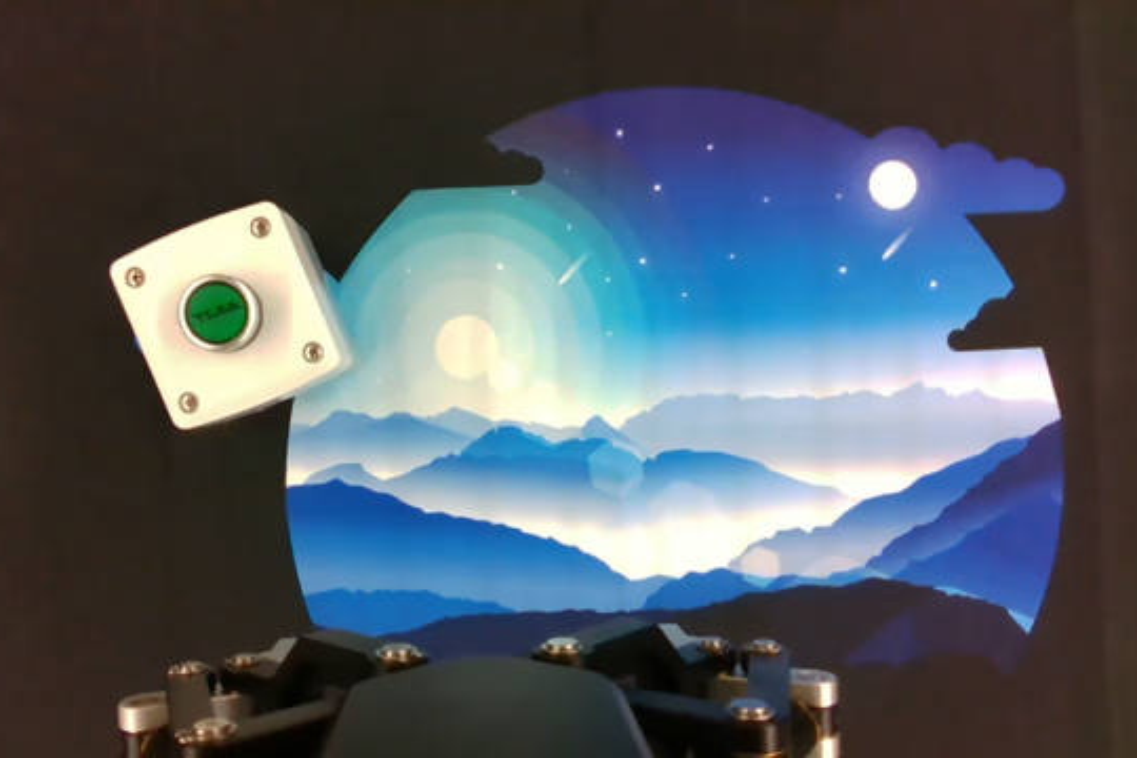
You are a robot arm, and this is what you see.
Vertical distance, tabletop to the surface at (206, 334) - 86mm
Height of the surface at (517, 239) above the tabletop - 0mm
